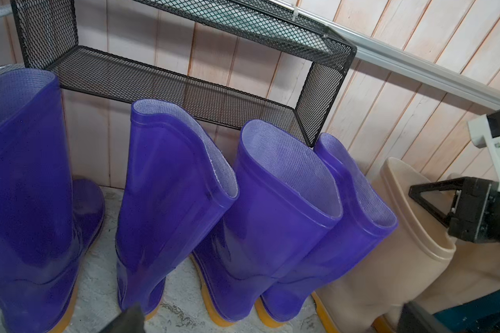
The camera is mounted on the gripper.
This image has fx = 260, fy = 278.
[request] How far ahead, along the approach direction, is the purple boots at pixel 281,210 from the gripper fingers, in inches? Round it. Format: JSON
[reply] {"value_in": 6}
